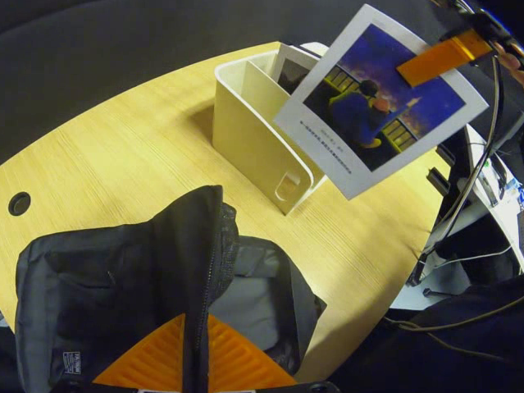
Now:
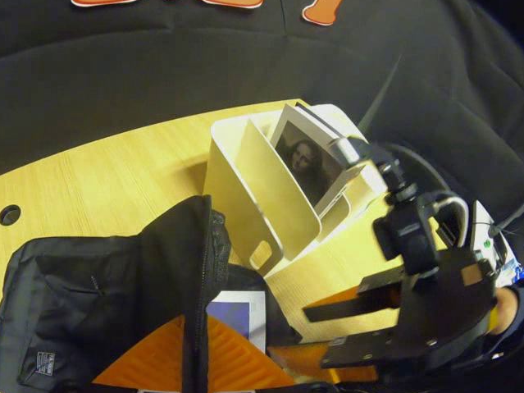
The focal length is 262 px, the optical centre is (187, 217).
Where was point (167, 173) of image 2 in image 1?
[171, 126]
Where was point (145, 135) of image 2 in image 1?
[137, 96]
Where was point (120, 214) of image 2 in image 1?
[134, 173]
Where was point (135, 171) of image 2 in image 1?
[139, 131]
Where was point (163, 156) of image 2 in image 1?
[162, 111]
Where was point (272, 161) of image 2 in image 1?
[280, 96]
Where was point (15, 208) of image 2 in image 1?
[23, 195]
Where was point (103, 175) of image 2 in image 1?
[107, 142]
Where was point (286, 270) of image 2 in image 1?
[313, 197]
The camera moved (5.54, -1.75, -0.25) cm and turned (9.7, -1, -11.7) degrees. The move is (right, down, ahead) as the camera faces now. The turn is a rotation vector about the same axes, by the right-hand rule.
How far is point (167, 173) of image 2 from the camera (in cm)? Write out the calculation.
Same point in image 1: (171, 126)
Lens distortion: too large to triangulate
Estimated depth ≈ 56.8 cm
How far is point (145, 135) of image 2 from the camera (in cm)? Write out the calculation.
Same point in image 1: (137, 96)
Lens distortion: too large to triangulate
Estimated depth ≈ 63.2 cm
